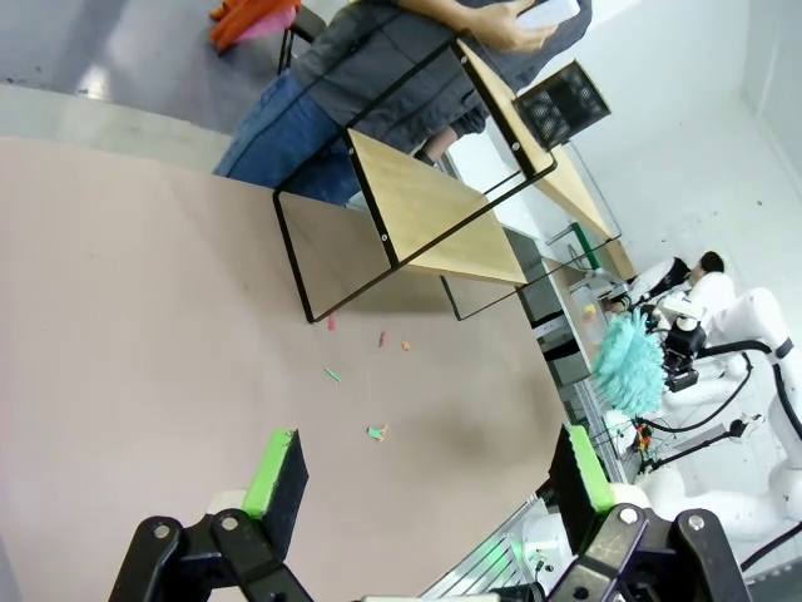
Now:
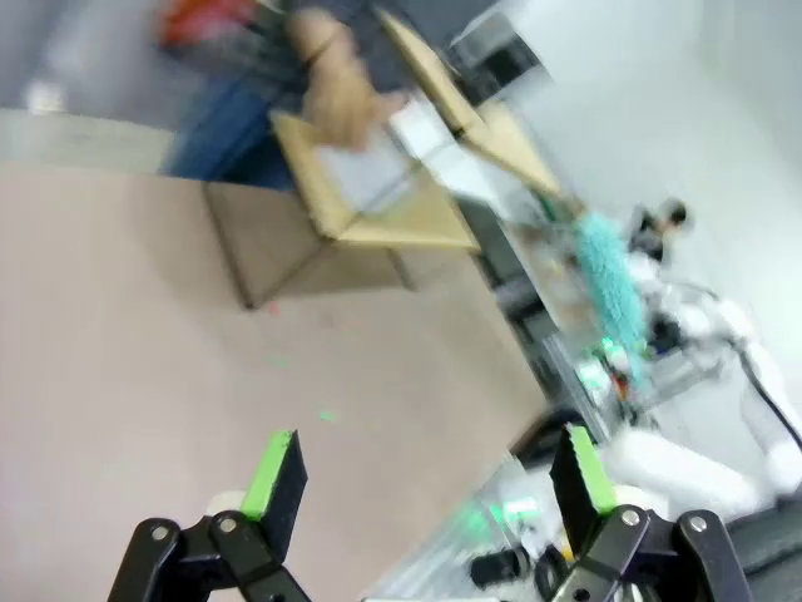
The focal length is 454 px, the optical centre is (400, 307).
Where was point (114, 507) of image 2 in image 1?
[157, 503]
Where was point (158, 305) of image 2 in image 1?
[221, 306]
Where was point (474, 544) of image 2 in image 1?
[493, 577]
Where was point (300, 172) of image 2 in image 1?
[377, 192]
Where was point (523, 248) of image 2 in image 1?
[564, 291]
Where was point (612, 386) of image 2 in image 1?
[635, 436]
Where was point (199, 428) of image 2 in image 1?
[251, 433]
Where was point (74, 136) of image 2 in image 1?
[130, 127]
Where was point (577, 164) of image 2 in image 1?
[620, 210]
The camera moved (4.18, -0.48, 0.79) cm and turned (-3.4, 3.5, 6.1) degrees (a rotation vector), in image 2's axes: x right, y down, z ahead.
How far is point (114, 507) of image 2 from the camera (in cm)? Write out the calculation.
Match in image 1: (157, 503)
Lens distortion: too large to triangulate
Depth ≈ 32.2 cm
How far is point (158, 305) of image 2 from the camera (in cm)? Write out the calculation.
Match in image 1: (221, 306)
Lens distortion: too large to triangulate
Depth ≈ 46.1 cm
